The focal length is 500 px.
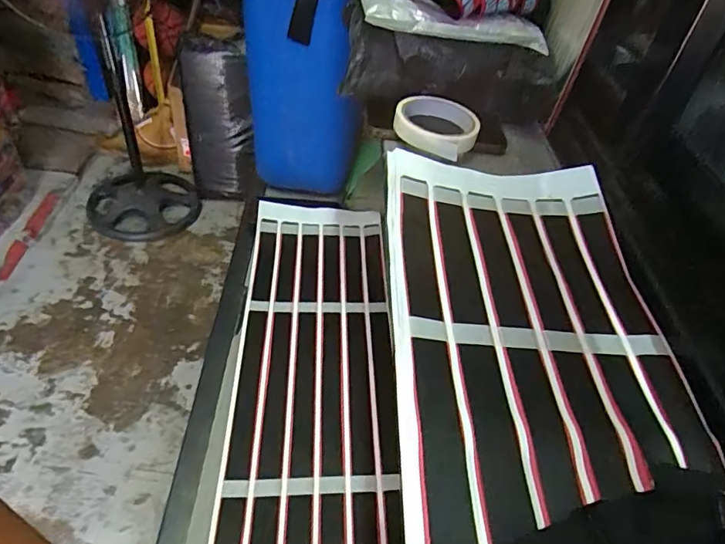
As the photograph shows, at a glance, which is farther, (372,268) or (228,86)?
(228,86)

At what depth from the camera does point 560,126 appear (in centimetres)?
62.1

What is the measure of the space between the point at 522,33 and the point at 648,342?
37.2 cm

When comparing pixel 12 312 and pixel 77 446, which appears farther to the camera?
pixel 12 312

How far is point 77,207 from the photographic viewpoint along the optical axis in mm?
2094

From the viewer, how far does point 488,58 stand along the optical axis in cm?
58.4

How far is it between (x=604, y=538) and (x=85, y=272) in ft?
6.353

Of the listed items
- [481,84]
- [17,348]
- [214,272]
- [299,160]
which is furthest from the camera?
[214,272]

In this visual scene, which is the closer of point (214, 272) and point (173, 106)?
point (214, 272)

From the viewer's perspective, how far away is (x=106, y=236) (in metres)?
1.984

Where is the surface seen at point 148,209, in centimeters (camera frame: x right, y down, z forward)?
(-84.6, -24.9, 204.9)

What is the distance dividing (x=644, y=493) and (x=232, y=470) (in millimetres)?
432

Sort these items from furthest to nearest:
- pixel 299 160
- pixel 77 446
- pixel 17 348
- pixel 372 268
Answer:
1. pixel 17 348
2. pixel 77 446
3. pixel 299 160
4. pixel 372 268

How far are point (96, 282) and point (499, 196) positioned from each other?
5.506ft

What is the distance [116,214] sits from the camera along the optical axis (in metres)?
2.045

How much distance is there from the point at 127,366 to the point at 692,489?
159.7 centimetres

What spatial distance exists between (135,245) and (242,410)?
4.998 feet

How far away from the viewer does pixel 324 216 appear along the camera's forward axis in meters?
0.885

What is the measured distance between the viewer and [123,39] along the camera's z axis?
2.313 meters

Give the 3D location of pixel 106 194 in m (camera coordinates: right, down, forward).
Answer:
(-1.070, -0.328, 2.172)

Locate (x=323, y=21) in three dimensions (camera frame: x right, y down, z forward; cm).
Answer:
(-5.6, -37.2, 75.0)

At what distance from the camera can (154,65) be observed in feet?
7.984

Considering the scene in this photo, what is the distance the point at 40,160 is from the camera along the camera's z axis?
92.63 inches
